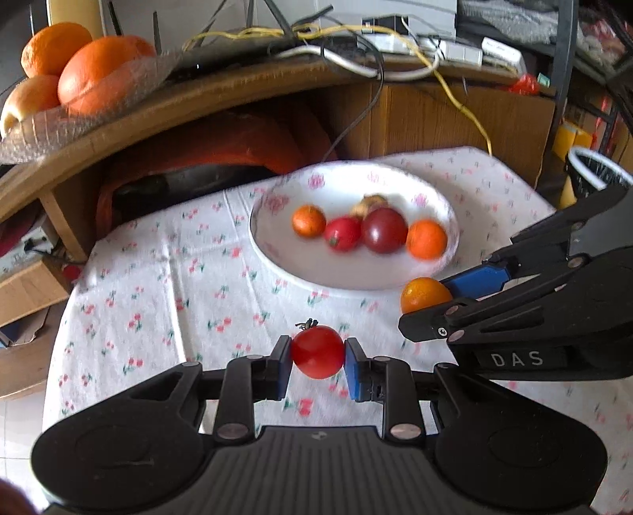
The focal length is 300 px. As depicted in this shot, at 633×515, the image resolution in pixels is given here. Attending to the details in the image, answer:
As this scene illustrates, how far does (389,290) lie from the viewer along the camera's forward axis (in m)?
0.189

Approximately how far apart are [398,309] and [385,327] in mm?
20

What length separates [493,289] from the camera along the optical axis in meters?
0.152

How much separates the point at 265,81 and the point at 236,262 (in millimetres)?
176

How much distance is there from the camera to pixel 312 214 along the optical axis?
0.255 metres

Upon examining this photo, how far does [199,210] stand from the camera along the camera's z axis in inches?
12.01

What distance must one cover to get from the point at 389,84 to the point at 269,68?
0.470 feet

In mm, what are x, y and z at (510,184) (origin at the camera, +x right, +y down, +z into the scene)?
(265, -124, 326)

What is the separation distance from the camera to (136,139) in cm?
21.7

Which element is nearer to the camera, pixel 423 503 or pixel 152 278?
pixel 423 503

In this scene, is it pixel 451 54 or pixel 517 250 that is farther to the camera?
pixel 451 54

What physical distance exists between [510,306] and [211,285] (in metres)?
0.220

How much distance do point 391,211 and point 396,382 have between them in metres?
0.172

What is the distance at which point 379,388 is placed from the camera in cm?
10.3

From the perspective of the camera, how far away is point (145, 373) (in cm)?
18.2

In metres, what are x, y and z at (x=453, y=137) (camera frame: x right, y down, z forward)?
(0.205, -0.206, 0.373)

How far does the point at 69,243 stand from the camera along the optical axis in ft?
0.817

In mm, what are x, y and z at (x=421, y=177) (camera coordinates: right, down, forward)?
(128, -120, 334)

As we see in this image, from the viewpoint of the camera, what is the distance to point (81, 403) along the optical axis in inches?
6.19

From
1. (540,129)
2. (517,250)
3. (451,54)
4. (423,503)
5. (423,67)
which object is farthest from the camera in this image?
(540,129)

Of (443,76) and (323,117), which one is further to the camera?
(323,117)

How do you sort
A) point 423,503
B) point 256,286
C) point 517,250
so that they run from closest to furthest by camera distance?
point 423,503, point 517,250, point 256,286

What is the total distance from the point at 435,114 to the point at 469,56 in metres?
0.227
